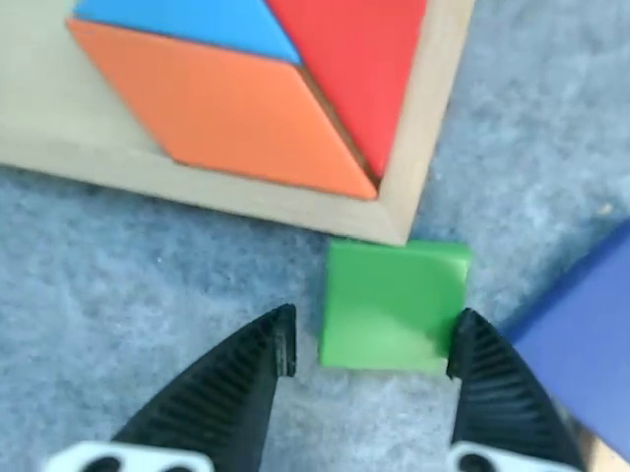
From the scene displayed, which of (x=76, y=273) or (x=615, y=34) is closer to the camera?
(x=615, y=34)

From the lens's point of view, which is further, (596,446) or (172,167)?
(596,446)

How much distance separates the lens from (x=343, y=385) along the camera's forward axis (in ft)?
0.427

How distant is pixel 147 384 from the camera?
0.435 feet

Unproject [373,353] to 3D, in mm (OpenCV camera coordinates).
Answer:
(12, 30, 115)

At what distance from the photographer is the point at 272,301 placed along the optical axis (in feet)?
0.400

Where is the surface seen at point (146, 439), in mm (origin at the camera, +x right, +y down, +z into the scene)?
(-31, 35, 77)

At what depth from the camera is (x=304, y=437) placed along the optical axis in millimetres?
136

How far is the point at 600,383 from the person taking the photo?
0.116m

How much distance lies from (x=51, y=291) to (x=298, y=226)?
0.235ft

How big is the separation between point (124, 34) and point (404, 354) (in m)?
0.098

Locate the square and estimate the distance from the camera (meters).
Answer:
(394, 305), 0.111 meters

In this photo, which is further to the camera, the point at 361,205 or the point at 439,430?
the point at 439,430

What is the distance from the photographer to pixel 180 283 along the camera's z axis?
0.397ft

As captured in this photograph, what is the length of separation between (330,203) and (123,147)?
0.050 m

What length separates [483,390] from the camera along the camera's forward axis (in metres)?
0.089

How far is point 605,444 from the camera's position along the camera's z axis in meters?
0.124

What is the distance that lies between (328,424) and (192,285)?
0.059 m
